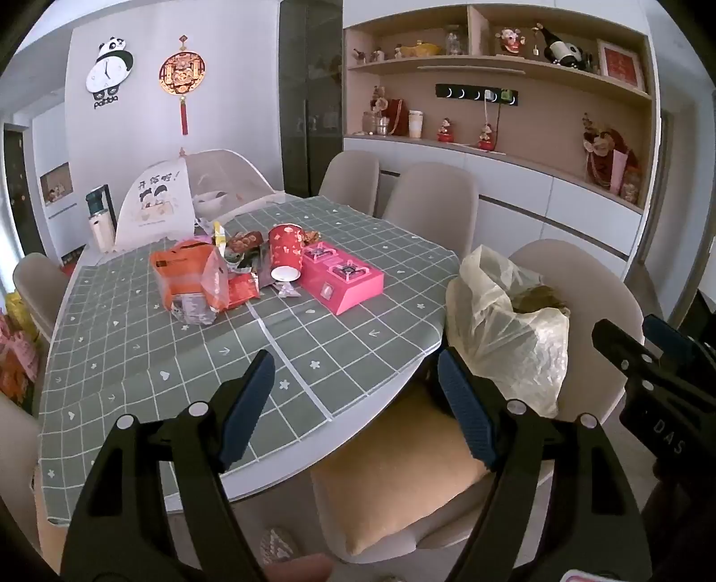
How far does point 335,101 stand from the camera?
1.479 meters

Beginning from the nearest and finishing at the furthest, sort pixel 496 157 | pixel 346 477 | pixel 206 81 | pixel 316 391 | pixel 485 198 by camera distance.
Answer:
pixel 316 391 < pixel 346 477 < pixel 496 157 < pixel 485 198 < pixel 206 81

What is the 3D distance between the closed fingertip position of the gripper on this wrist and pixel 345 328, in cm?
26.7

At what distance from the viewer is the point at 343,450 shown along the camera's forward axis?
1.382ft

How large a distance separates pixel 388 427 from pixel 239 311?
0.338 m

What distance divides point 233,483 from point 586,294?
580mm

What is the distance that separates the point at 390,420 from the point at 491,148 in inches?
51.86

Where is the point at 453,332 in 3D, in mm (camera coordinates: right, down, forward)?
(148, 71, 395)

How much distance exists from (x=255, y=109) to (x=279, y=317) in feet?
7.153

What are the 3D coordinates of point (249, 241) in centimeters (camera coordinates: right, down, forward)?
(-21.2, -8.9, 51.6)

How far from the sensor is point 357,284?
42.3 centimetres

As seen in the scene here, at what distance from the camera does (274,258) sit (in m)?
0.446

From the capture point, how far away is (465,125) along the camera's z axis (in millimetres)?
1235

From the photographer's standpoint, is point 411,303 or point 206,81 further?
point 206,81

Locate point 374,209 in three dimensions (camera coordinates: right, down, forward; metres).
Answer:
(0.091, -0.371, 1.312)

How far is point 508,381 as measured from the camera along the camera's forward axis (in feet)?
1.089

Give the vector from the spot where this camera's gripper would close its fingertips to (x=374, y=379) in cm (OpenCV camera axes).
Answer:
(2.3, 7.9, 19.0)

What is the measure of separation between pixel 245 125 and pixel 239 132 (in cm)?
7.7

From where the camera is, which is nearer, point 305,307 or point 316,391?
point 316,391

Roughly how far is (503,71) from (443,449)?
58.78 inches

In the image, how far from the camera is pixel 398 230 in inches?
27.72

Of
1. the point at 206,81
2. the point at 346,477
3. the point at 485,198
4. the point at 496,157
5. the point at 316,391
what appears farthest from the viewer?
the point at 206,81

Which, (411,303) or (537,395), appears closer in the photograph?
(537,395)

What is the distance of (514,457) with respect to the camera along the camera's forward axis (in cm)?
5.2

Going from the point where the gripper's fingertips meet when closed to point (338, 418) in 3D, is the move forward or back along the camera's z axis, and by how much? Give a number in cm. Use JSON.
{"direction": "forward", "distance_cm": 14.4}

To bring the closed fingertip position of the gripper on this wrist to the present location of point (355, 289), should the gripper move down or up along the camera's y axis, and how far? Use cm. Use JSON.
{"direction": "up", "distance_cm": 2.9}

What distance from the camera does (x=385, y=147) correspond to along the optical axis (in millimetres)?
1375
